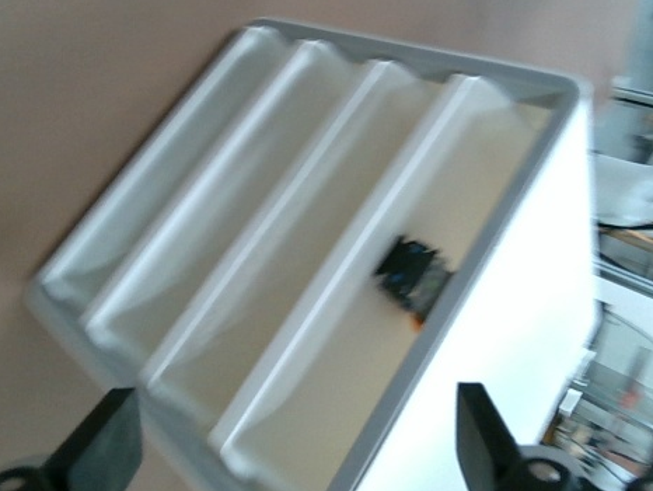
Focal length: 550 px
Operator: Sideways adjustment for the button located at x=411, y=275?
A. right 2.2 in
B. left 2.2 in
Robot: A.
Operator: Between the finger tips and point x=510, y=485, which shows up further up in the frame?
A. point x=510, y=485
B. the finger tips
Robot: B.
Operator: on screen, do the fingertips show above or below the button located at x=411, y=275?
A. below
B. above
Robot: A.
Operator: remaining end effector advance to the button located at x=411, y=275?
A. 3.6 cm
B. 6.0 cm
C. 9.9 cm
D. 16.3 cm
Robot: D.
